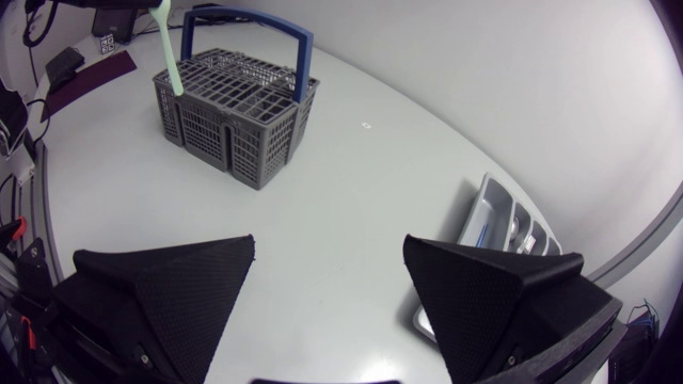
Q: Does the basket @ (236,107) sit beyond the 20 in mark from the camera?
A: no
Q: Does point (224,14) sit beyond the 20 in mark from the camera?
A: no
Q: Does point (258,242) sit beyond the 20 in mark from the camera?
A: no
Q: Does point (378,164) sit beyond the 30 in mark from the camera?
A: no
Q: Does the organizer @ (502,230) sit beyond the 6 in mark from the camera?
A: yes
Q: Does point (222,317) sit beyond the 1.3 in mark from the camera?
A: yes
